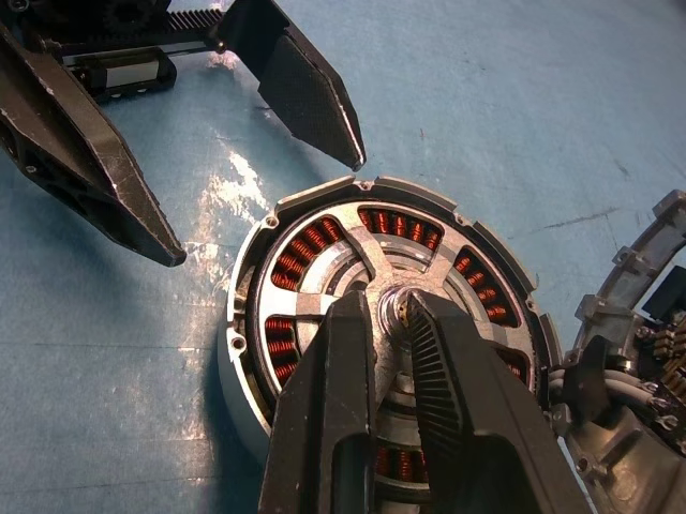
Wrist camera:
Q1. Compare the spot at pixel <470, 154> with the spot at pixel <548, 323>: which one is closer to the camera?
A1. the spot at pixel <548, 323>

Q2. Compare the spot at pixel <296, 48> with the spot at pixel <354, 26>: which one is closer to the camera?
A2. the spot at pixel <296, 48>

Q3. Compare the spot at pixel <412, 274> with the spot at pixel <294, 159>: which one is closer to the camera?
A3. the spot at pixel <412, 274>

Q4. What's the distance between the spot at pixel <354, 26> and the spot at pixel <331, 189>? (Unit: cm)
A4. 13.6 cm

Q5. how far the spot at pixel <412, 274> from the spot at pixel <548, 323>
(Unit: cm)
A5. 4.0 cm

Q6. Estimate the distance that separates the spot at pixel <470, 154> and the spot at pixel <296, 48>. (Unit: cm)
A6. 9.8 cm

